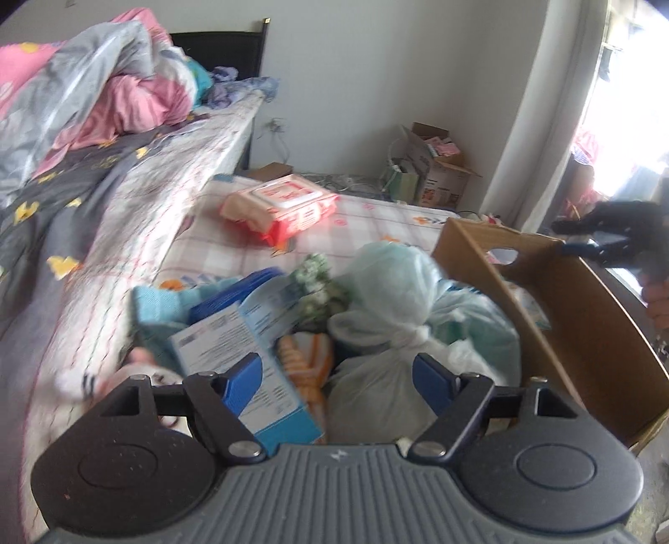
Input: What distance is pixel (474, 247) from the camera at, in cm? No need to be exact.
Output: Roughly 35 centimeters from the viewpoint.
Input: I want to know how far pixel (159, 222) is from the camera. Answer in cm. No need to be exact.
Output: 37 centimeters from the camera.
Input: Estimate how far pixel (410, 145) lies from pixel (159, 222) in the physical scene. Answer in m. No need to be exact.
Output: Straight line: 1.80 meters.
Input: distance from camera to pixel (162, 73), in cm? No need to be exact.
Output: Around 71 centimeters.
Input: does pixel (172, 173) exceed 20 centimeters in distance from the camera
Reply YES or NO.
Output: YES
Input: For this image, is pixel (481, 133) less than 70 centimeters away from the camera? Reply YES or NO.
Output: NO
